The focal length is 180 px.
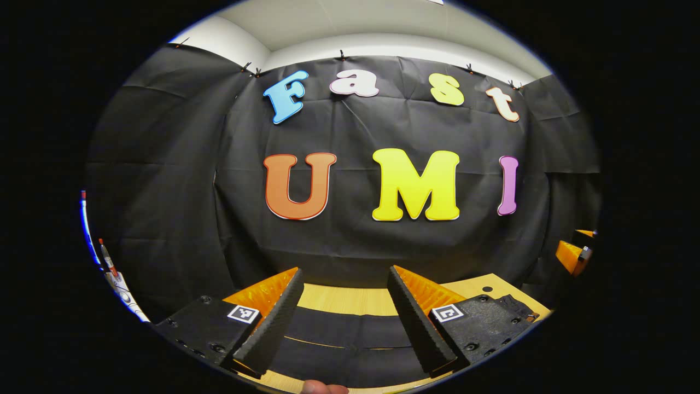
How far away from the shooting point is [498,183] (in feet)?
1.980

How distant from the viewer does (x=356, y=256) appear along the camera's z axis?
657 mm

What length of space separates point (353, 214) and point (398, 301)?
1.787 ft

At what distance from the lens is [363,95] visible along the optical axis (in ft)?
2.145

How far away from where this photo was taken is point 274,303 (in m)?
0.082

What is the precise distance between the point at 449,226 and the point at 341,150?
0.560 metres

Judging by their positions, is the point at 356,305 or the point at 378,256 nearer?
the point at 356,305

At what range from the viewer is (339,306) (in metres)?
0.520

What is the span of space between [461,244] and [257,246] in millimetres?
903

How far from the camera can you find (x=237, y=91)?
66.3cm

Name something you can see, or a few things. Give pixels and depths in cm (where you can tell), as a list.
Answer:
- light wooden tabletop [350,300]: 55.9 cm
- jeans [350,333]

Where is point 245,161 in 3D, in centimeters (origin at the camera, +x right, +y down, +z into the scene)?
(-46.5, -19.3, 67.9)

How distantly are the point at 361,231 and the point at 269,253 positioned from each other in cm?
42.1

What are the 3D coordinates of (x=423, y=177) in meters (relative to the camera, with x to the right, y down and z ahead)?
(0.287, -0.096, 0.622)

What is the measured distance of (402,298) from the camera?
0.099 metres

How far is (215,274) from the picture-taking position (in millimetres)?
580
